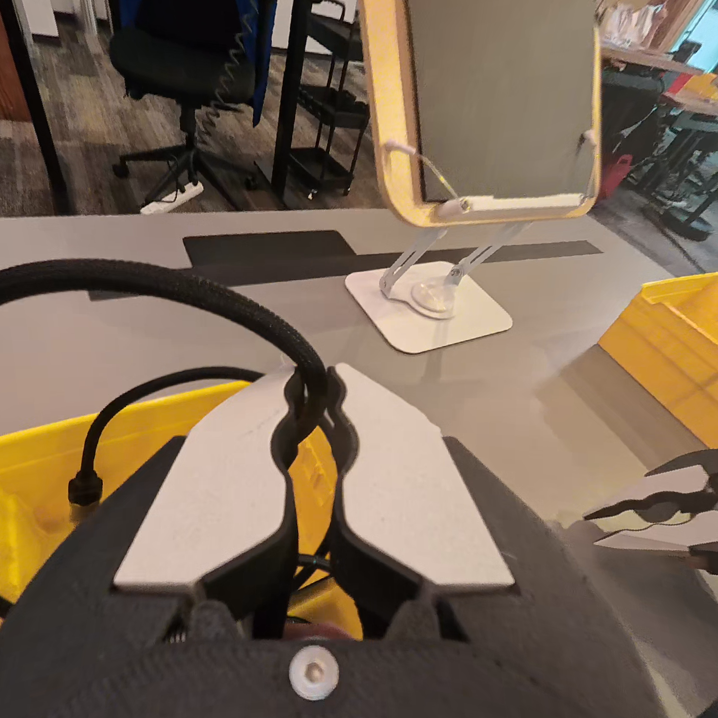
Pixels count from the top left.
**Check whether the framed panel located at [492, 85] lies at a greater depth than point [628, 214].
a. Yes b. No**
b

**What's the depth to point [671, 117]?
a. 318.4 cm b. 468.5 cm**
a

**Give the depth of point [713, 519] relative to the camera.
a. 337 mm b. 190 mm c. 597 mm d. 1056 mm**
a

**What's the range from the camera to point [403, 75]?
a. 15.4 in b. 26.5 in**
a

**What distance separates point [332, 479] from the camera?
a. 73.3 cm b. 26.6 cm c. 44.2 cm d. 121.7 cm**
b

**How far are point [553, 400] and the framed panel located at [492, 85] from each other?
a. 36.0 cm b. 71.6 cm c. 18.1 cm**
a

